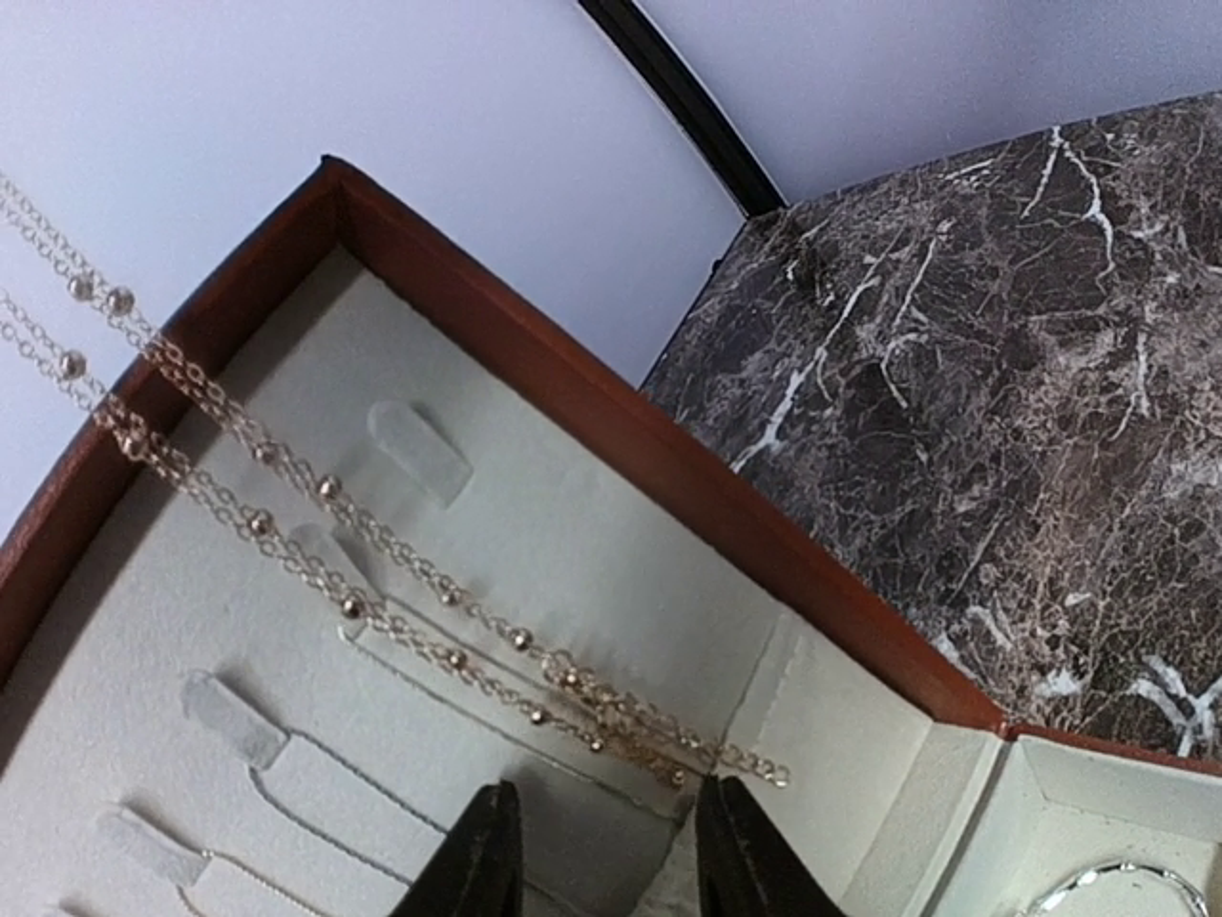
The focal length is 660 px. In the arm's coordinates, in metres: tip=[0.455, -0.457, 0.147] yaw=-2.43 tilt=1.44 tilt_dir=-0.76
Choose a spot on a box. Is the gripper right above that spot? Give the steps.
Box: pixel (562, 497)
Spot straight below the gripper: below the picture
Error right in the picture ≈ 0.014 m
Error up in the picture ≈ 0.041 m
Picture right, in the arm's axes = (cos(yaw), sin(yaw)) = (cos(-2.43), sin(-2.43)) = (-0.757, -0.653)
Picture up, in the arm's axes = (-sin(yaw), cos(yaw)) = (0.653, -0.757)
Move = error right * picture right + error up * picture up = 0.014 * (-0.757, -0.653) + 0.041 * (0.653, -0.757) = (0.016, -0.040) m
Target = tip + move = (0.455, -0.457) + (0.016, -0.040) = (0.471, -0.497) m
Distance to move = sqrt(0.016^2 + (-0.040)^2) = 0.043 m
Lined up (within 0.02 m)? 0.043 >= 0.02, so no
